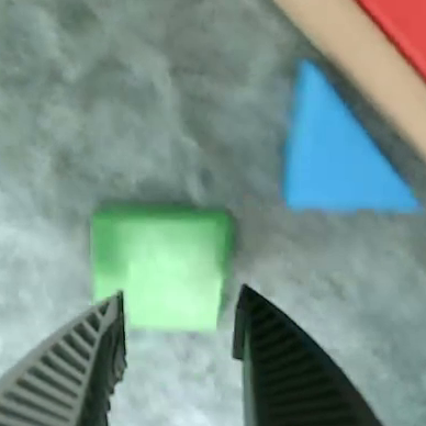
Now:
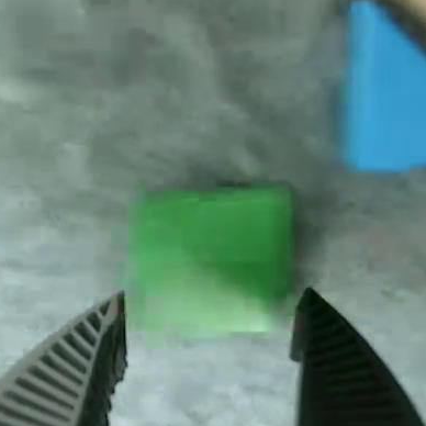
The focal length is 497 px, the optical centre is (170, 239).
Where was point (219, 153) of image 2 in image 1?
[173, 177]
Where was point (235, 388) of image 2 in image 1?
[165, 376]
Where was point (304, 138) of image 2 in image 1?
[248, 173]
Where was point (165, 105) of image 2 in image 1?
[129, 131]
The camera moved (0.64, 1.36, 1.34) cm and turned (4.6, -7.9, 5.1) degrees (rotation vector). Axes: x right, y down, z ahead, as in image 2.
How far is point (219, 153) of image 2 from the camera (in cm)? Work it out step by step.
Same point in image 1: (173, 177)
Lens distortion: small
Without the rotation = (173, 177) rotated by (-4.6, 7.9, -5.1) degrees = (238, 214)
Disparity in y = 214 − 153 = 61 px
Pixels from centre = 214 − 239 = -25 px
Depth = (focal length × move down − pixels from centre × move ahead) ÷ disparity = (497 × 1.36 − (-25) × 1.34) ÷ 61 = (675.92 − (-33.5)) ÷ 61 = 709.42 ÷ 61 = 11.6 cm
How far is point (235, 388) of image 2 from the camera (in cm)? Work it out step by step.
Same point in image 1: (165, 376)
Lens distortion: small
Without the rotation = (165, 376) rotated by (-4.6, 7.9, -5.1) degrees = (249, 418)
Disparity in y = 418 − 388 = 30 px
Pixels from centre = 418 − 239 = 179 px
Depth = (focal length × move down − pixels from centre × move ahead) ÷ disparity = (497 × 1.36 − 179 × 1.34) ÷ 30 = (675.92 − 239.86) ÷ 30 = 436.06 ÷ 30 = 14.5 cm
